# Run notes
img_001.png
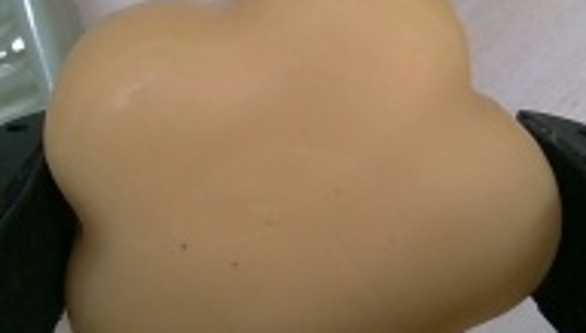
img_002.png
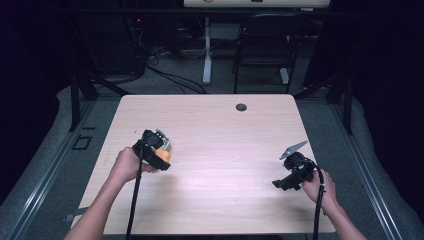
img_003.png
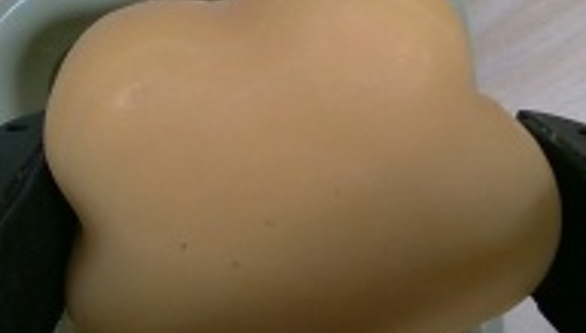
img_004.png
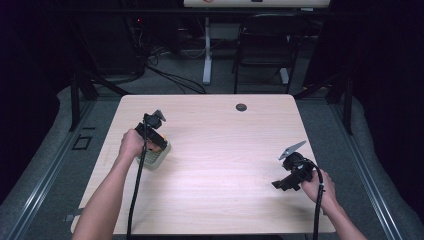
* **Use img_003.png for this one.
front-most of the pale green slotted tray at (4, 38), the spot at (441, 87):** spot at (441, 87)
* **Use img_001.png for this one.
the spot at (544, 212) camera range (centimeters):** 8.2
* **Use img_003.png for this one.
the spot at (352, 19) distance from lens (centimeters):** 7.3
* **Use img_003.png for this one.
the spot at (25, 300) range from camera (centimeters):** 7.4
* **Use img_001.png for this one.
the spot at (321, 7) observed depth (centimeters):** 7.3
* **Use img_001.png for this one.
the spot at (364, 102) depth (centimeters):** 7.4
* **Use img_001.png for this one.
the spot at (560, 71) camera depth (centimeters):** 18.7
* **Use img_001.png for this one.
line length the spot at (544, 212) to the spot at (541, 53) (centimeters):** 11.7
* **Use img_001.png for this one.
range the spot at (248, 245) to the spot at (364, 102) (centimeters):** 2.1
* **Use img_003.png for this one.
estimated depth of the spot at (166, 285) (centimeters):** 7.5
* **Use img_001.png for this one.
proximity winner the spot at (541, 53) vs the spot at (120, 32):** spot at (120, 32)
